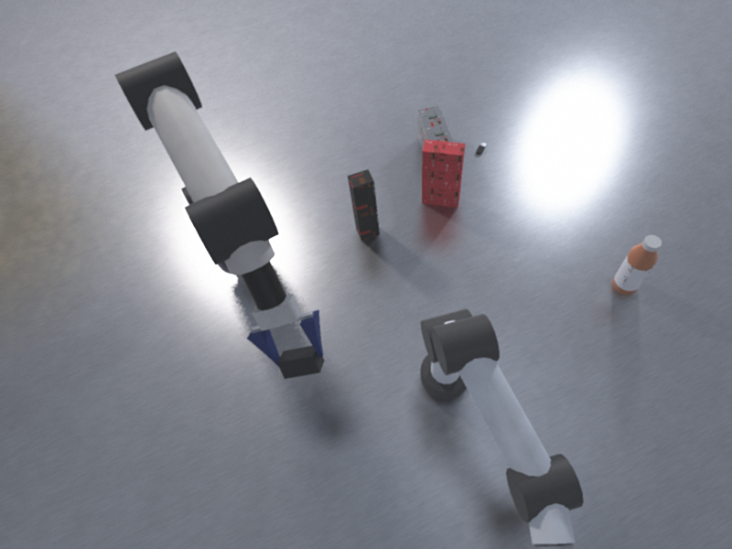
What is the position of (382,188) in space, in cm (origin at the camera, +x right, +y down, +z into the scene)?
(4.1, -21.7, 129.2)

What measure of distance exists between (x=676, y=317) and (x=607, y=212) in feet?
0.947

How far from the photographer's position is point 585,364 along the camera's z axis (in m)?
0.999

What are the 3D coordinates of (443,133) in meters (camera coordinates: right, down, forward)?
(0.189, -0.346, 1.244)

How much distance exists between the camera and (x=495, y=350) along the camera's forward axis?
727mm

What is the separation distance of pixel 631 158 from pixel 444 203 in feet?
1.615

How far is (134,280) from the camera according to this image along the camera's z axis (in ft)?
3.946

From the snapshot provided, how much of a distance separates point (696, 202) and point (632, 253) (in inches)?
13.38

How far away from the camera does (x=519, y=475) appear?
704 mm

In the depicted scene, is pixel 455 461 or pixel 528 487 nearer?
pixel 528 487

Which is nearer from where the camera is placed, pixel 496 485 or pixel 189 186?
pixel 189 186

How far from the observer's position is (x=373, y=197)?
1.098 meters

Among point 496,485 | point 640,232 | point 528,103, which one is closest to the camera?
point 496,485

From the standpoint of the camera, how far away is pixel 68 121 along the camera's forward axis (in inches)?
60.93

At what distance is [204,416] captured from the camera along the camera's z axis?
100.8 centimetres

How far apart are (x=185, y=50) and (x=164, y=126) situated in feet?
3.587

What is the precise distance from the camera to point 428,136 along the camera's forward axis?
4.074 ft
